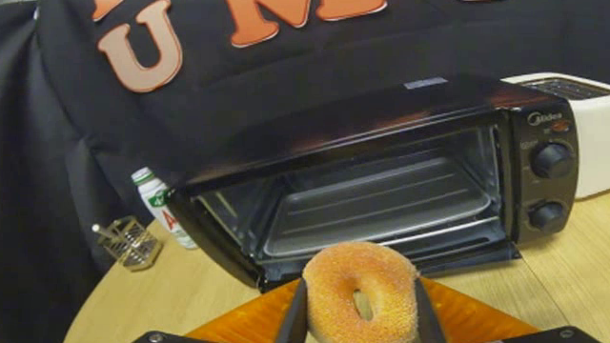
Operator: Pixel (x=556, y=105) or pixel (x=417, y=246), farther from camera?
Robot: Pixel (x=417, y=246).
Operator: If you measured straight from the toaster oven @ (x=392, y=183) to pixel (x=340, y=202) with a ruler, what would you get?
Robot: 6.9 cm.
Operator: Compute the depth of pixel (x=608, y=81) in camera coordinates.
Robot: 52.1 cm.
